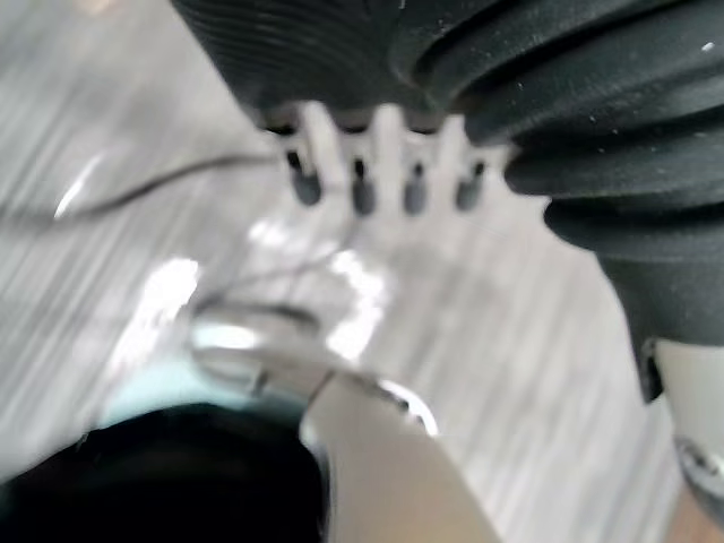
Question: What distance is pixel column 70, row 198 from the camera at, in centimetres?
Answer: 47.5

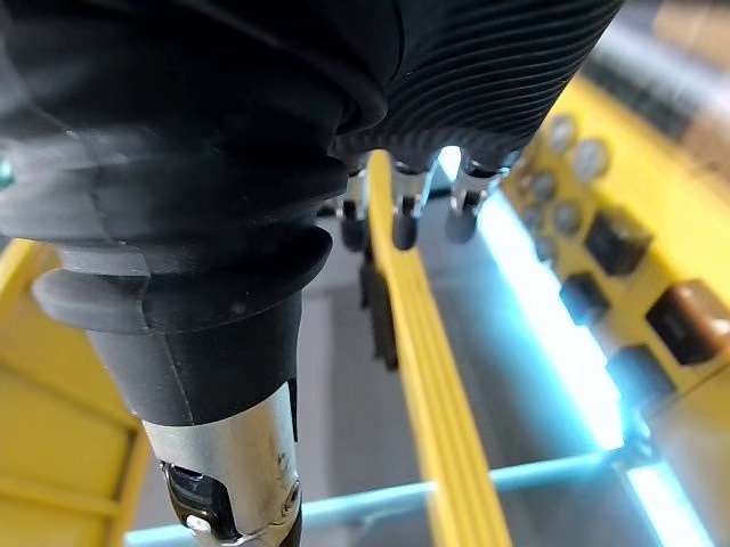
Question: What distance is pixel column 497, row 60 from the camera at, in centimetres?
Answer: 7.5

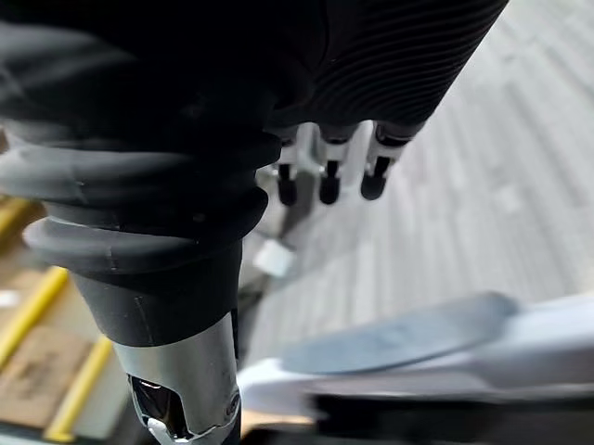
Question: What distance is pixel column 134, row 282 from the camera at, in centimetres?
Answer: 6.5

